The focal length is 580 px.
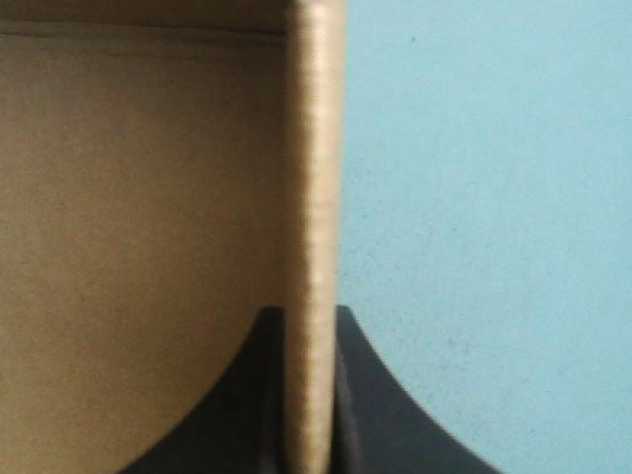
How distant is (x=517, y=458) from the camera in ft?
1.172

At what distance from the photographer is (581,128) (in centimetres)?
38.0

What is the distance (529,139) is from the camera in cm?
37.3

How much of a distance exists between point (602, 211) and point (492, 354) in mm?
117

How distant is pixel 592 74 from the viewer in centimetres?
38.4

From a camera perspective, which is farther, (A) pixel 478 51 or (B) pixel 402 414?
(A) pixel 478 51

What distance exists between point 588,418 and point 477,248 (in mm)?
120

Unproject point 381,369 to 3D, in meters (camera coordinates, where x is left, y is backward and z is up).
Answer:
(-0.010, -0.094, -0.021)

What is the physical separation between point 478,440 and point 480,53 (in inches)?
9.25

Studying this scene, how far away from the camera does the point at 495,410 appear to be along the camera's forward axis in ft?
1.170

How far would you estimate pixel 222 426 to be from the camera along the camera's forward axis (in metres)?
0.078

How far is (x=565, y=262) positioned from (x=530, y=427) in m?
0.100

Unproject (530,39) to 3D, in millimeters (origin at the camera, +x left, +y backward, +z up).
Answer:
(-139, -378, 128)

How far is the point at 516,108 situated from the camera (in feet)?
1.224

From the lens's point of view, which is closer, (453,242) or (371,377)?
(371,377)

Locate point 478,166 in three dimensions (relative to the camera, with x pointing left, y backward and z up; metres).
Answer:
(-0.101, -0.366, 0.044)

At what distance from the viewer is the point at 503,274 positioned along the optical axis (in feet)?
1.193

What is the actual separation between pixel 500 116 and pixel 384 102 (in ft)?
0.248

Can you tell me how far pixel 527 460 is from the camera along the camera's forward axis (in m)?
0.358

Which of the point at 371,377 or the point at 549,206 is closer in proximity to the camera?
the point at 371,377

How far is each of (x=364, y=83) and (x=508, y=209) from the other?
4.64 inches
